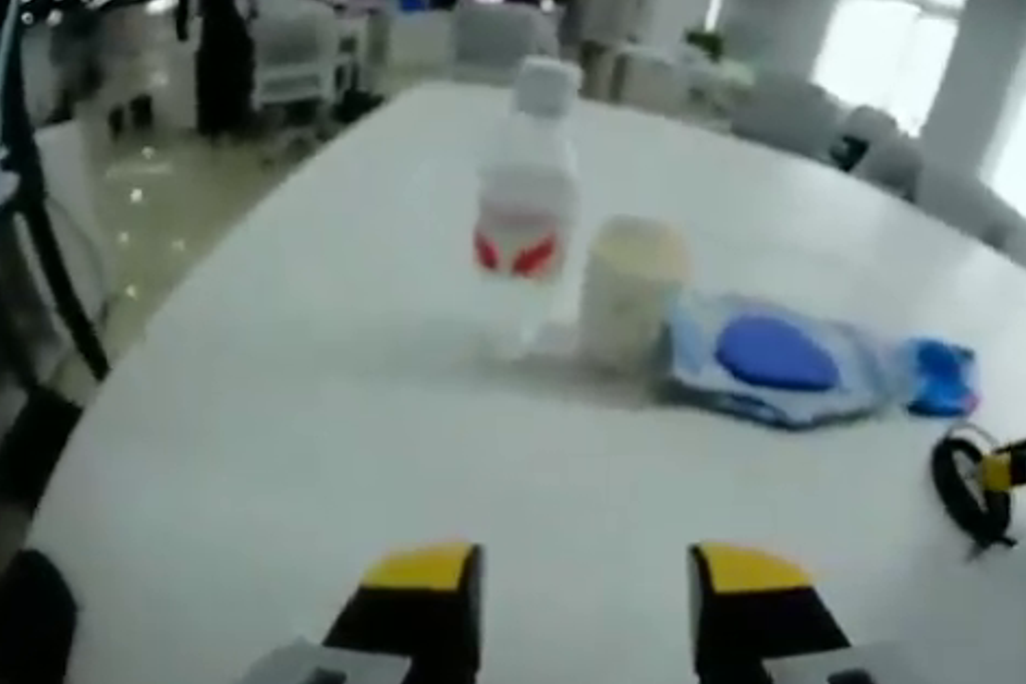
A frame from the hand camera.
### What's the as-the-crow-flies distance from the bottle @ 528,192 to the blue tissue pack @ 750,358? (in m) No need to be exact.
Close to 0.19 m.

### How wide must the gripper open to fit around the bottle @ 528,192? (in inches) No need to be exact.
Approximately 2 in.

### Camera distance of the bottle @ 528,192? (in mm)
That's 216 mm.

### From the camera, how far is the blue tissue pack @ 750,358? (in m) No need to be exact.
0.31 m or so.

